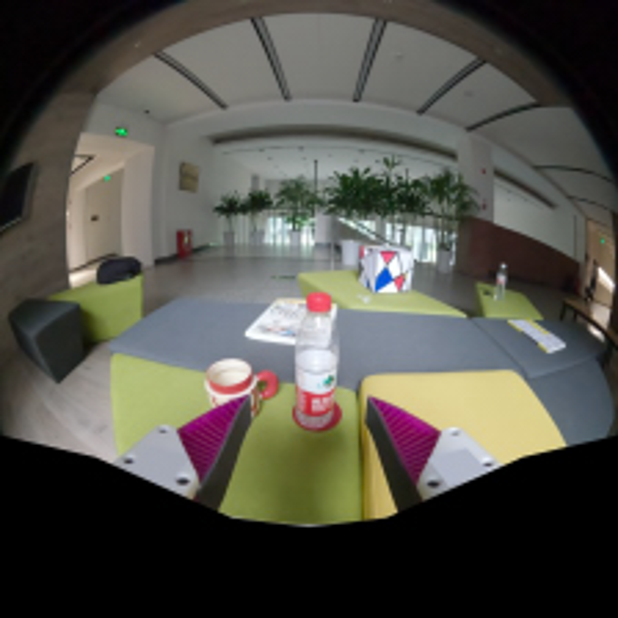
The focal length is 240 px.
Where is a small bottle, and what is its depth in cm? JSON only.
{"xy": [315, 409], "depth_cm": 35.6}
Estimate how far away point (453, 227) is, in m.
4.11
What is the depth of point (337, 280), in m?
1.37
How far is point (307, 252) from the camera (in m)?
5.24
